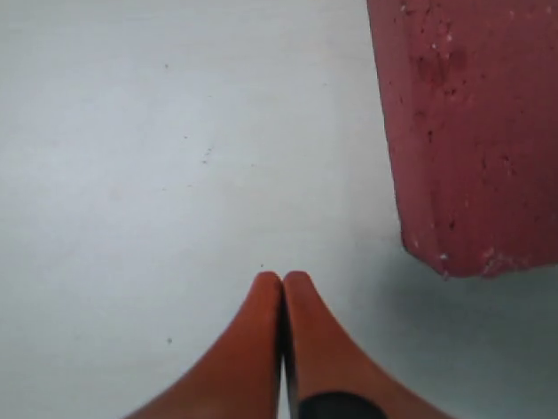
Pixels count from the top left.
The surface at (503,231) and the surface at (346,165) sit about 2.7 inches from each other.
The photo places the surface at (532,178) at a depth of 4.9 inches.
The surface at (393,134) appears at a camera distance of 6.4 inches.
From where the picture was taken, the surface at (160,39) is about 7.1 inches away.
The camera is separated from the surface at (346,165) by 7.0 inches.
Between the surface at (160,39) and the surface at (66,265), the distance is 4.1 inches.
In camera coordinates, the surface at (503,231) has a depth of 5.0 inches.
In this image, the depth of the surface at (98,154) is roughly 7.3 inches.
